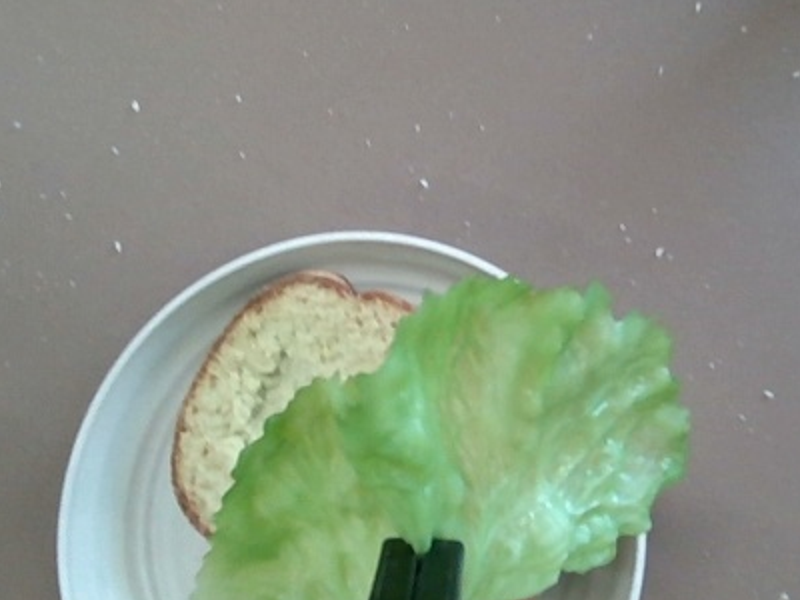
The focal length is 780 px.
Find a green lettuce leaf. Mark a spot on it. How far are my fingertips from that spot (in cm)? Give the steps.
Where the fingertips would meet: pixel (425, 589), depth ≈ 16.4 cm
Green lettuce leaf: pixel (519, 429), depth ≈ 16.6 cm
Forward = object depth − fingertip depth = 16.6 − 16.4 = 0.2 cm
Right of the fingertips ≈ 2.0 cm
Down from the fingertips ≈ -3.4 cm
Straight-line distance = √(forward² + right² + down²) = √(0.2² + 2.0² + (-3.4)²) = 3.9 cm
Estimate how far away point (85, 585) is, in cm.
26.4
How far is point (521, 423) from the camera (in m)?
0.166
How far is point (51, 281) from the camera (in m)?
0.314
